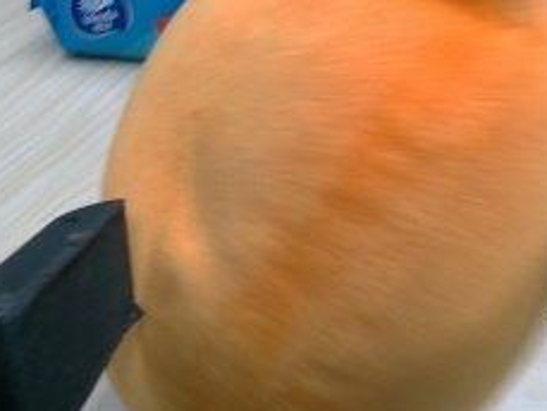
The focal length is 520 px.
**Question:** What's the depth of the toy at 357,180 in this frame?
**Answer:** 7.8 cm

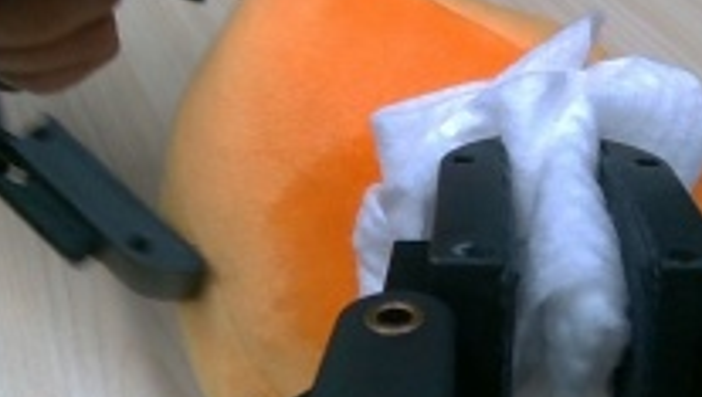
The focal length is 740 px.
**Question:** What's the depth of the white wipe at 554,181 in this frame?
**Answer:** 8.8 cm

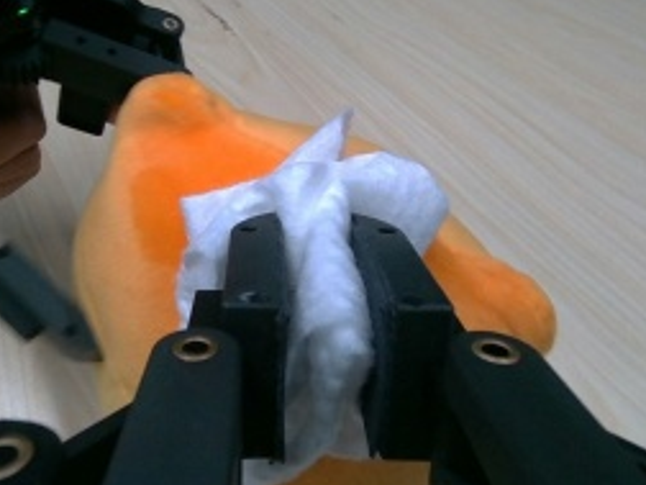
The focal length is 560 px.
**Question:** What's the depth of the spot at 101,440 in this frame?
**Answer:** 6.2 cm

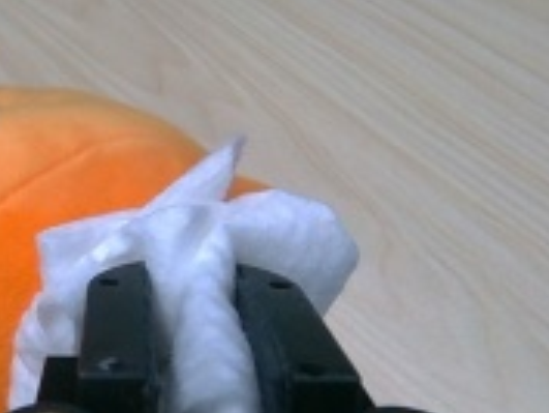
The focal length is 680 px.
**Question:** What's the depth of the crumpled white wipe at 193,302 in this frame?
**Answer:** 9.0 cm

